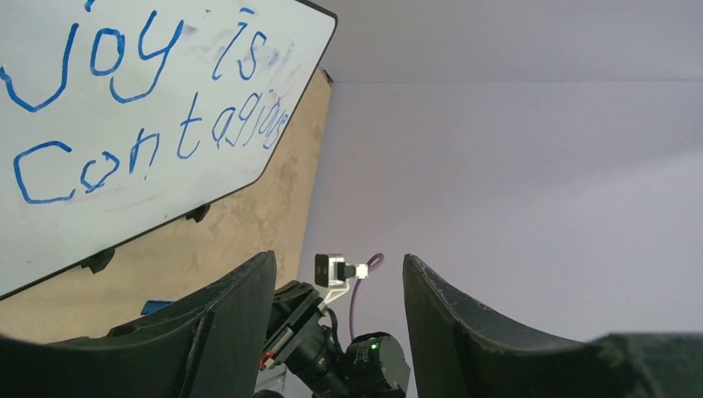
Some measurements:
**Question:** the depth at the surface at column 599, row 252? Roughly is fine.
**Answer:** Maybe 75 centimetres.

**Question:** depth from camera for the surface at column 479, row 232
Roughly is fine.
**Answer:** About 83 centimetres from the camera.

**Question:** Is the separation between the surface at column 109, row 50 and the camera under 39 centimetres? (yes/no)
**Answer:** Yes

